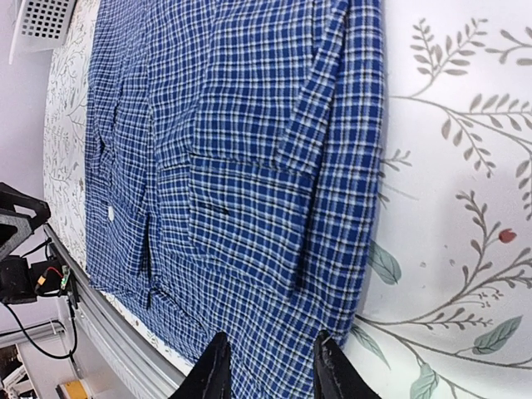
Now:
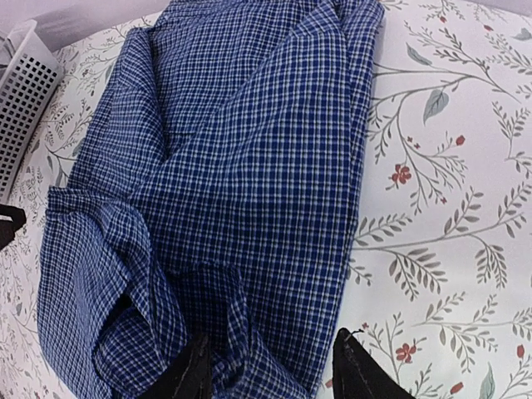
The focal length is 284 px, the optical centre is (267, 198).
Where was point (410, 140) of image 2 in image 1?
out of view
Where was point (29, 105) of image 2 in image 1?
out of view
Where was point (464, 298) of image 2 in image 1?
out of view
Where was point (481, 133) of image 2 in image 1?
out of view
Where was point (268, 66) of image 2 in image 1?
out of view
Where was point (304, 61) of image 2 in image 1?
out of view
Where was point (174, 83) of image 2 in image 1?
out of view
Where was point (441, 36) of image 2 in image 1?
out of view
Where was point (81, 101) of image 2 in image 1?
out of view
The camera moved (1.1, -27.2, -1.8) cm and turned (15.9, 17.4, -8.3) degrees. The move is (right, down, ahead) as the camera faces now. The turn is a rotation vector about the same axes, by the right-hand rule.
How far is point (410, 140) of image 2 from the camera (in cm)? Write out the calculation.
In image 1: out of view, so can't triangulate
Depth by eye ~ 17.0 cm
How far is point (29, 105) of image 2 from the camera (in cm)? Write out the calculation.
In image 1: out of view, so can't triangulate
Depth by eye ~ 31.7 cm
